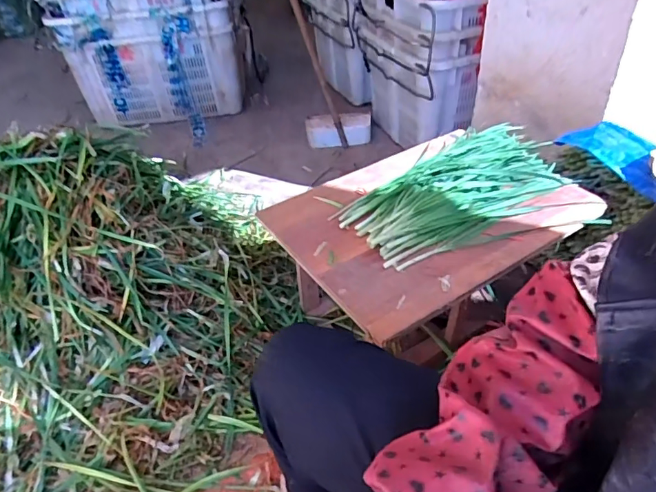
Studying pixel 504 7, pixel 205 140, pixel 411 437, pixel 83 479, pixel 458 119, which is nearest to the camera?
pixel 411 437

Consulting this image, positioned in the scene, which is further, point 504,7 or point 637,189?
point 504,7

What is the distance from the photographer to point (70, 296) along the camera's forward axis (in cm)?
84.3

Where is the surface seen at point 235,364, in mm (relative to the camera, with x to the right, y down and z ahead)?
(-175, 223, 913)

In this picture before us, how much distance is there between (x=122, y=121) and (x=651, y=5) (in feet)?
4.971

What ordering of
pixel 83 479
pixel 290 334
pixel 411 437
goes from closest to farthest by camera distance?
pixel 411 437, pixel 290 334, pixel 83 479

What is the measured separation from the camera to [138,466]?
801mm

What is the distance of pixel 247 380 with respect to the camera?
0.906 metres

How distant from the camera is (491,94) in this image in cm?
115.8

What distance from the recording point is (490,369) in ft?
1.097

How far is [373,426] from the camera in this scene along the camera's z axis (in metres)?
0.429

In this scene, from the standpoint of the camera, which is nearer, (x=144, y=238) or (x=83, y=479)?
(x=83, y=479)

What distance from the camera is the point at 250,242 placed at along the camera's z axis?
1.137 metres

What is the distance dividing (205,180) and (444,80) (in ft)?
2.395

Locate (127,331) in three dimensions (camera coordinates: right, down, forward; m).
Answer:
(-0.358, 0.152, 0.865)

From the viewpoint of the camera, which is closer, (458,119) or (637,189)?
(637,189)

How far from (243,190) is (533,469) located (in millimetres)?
1243

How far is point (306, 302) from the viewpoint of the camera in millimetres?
1012

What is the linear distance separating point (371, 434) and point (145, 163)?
0.883 meters

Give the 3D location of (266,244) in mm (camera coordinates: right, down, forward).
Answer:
(-146, -2, 1146)

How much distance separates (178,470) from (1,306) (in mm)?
412

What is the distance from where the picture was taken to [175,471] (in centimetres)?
80.4

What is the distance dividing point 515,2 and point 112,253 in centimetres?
93.2
